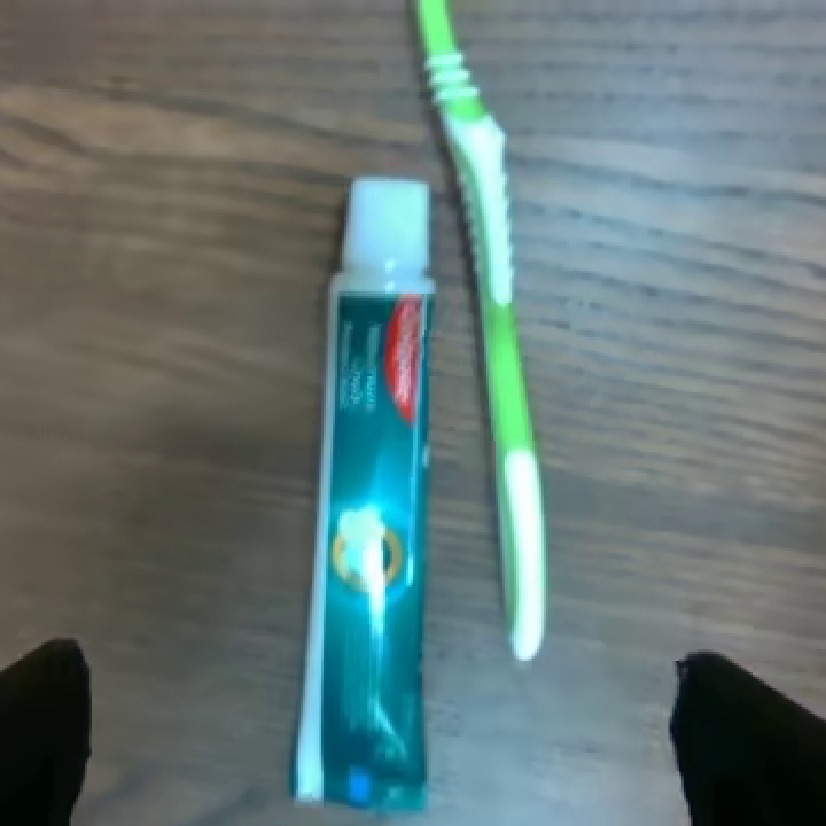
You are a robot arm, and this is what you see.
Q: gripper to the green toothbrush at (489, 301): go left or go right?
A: right
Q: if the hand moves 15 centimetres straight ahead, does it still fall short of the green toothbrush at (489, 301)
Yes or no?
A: no
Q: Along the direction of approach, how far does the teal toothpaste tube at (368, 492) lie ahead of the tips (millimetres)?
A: 59 millimetres
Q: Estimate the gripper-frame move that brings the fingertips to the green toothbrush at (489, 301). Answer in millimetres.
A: 22 millimetres right / 25 millimetres up / 81 millimetres forward
